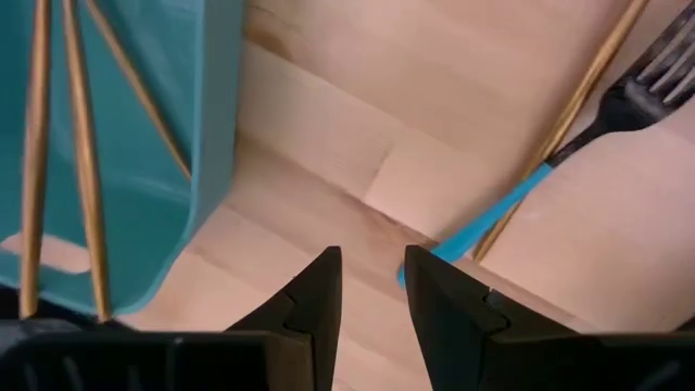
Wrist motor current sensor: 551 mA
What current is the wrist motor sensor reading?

The wrist motor current sensor reads 551 mA.

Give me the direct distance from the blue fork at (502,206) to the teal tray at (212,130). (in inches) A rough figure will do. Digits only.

5

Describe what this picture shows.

Open black gripper jaws are over a light wooden surface, with a blue-handled fork and a gold-coloured stick on the right and a teal container holding more sticks on the left.

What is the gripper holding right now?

Nothing, it looks empty.

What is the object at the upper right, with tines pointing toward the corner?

It is a fork with a dark head and a blue handle.

